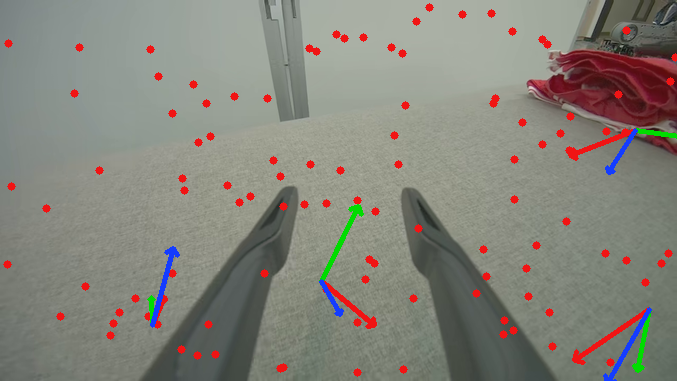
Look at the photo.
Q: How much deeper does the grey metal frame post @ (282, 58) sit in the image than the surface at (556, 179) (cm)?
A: 36.2 cm
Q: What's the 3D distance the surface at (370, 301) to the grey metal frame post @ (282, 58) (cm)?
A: 57.8 cm
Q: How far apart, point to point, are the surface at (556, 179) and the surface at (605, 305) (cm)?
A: 11.7 cm
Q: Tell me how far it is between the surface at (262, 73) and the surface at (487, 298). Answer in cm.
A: 62.2 cm
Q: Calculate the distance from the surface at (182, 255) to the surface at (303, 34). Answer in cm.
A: 55.0 cm
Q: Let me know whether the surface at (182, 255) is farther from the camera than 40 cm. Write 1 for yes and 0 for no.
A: 0
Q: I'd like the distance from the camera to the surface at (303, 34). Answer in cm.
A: 56.6 cm
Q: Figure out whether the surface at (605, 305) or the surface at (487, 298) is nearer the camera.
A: the surface at (487, 298)
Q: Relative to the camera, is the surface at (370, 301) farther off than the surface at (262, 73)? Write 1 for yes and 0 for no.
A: 0
